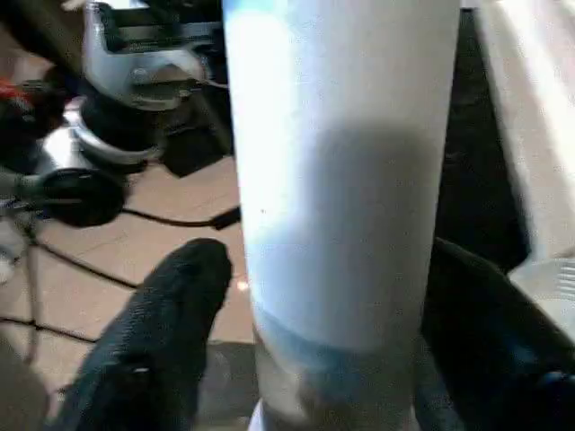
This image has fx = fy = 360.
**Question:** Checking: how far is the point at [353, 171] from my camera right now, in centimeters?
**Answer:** 6.0 centimeters

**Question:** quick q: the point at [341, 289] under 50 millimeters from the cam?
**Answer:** no

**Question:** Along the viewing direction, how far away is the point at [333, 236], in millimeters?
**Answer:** 64 millimeters

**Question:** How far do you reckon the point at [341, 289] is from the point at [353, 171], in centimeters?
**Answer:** 2.3 centimeters

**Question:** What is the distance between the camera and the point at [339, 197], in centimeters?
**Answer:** 6.2 centimeters

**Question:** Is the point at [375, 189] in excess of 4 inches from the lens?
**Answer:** no

